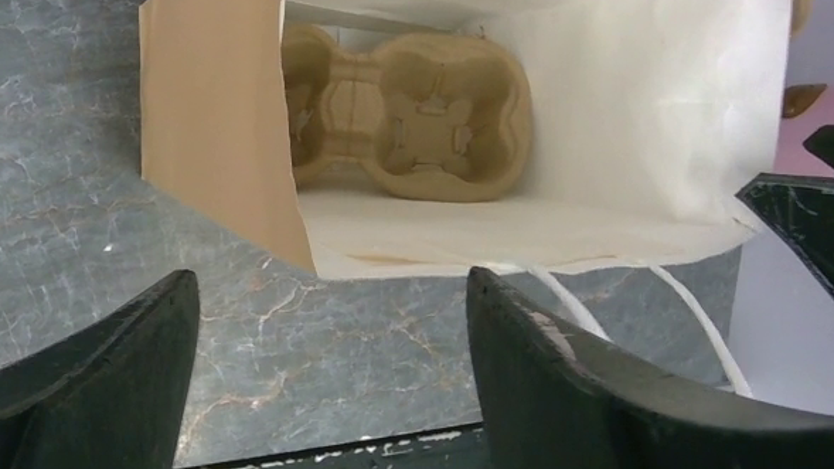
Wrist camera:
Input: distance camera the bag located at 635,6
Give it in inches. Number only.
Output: 12.0
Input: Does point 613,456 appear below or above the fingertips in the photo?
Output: below
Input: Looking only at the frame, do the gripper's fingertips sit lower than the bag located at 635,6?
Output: yes
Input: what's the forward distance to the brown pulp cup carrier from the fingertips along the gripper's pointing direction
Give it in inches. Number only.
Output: 9.3
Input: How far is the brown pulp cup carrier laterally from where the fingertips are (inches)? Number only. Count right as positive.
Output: +2.1
